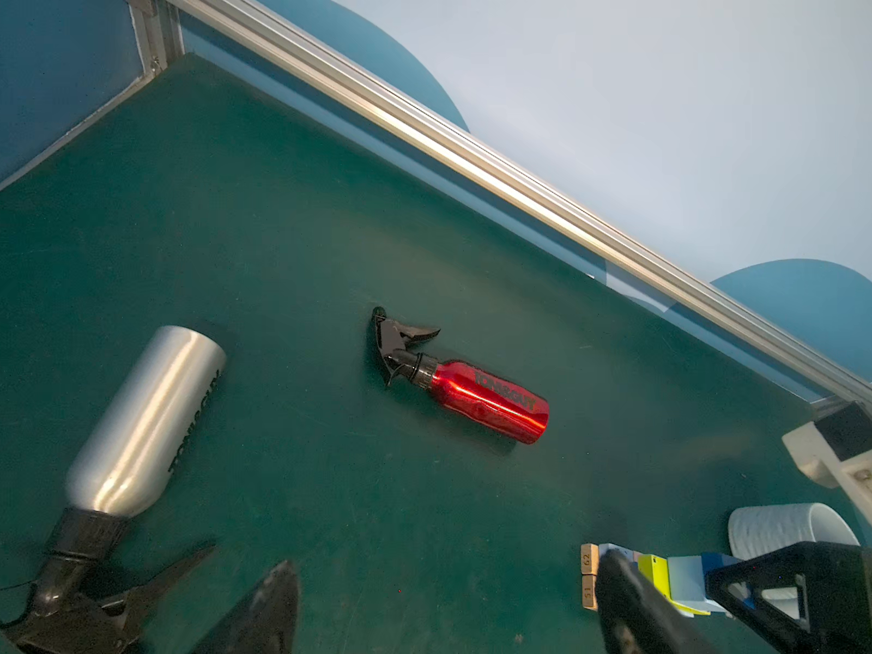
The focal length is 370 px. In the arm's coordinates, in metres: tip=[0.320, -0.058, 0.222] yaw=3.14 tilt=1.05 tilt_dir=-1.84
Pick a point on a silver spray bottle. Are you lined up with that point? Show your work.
Silver spray bottle: at (147, 418)
Spot straight below the gripper: (317, 587)
Gap right in the image ≈ -0.119 m
Gap up in the image ≈ 0.082 m
Image right, in the arm's axes = (cos(yaw), sin(yaw)) = (cos(3.14), sin(3.14)) = (-1.000, 0.002)
Image up, in the arm's axes = (-sin(yaw), cos(yaw)) = (-0.002, -1.000)
Move = gap right * image right + gap up * image up = -0.119 * (-1.000, 0.002) + 0.082 * (-0.002, -1.000) = (0.119, -0.082) m
New position = tip + move = (0.320, -0.058) + (0.119, -0.082) = (0.439, -0.140) m
Length of the move = sqrt(0.119^2 + (-0.082)^2) = 0.145 m
Lined up (within 0.02 m)? 0.145 >= 0.02, so no
